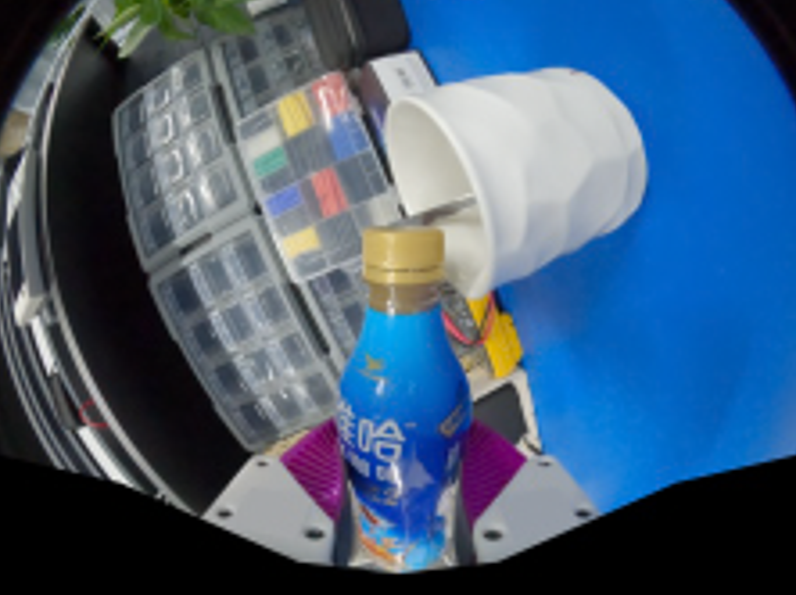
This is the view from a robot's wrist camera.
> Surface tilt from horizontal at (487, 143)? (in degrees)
About 87°.
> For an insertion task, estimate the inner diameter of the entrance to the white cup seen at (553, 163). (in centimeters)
About 7.4 centimeters.
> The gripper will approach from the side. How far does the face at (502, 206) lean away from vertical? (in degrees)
About 4°.
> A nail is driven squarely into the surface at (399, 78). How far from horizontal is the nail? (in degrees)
About 1°.
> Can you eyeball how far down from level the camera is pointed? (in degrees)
About 8°.
